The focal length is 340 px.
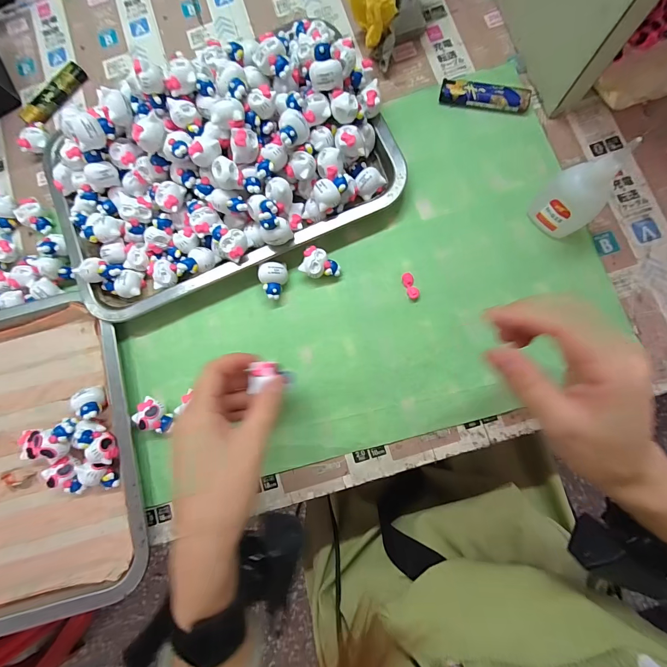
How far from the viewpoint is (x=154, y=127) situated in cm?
27.1

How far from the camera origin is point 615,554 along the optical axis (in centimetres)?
21.8

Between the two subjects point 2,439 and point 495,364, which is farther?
point 2,439

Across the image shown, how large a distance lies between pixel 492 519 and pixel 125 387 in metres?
0.364

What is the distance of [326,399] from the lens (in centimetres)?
29.4

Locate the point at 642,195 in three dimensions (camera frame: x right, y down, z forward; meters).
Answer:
(0.271, -0.121, 0.300)

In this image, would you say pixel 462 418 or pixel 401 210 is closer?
pixel 462 418

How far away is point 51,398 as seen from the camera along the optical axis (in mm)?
318

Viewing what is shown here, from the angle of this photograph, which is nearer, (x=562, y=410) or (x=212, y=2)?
(x=562, y=410)

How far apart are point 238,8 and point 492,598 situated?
608 mm

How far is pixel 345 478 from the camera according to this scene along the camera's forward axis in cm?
28.6

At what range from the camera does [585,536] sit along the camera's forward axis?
0.235m

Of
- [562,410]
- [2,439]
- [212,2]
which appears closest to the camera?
[562,410]

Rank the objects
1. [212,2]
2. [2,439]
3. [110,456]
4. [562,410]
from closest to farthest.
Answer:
[562,410] → [110,456] → [2,439] → [212,2]

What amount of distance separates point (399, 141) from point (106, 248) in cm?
28.9

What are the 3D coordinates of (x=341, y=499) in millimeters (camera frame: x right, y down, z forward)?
(10, 201, 414)

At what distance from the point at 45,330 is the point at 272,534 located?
0.283 metres

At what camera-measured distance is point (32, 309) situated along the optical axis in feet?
1.025

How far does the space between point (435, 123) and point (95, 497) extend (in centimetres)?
46.3

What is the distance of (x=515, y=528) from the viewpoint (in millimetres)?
324

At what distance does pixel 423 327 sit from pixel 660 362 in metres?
0.191

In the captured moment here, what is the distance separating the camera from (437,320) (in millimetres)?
298

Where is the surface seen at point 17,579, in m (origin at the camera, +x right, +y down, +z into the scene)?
(-0.279, 0.217, 0.301)
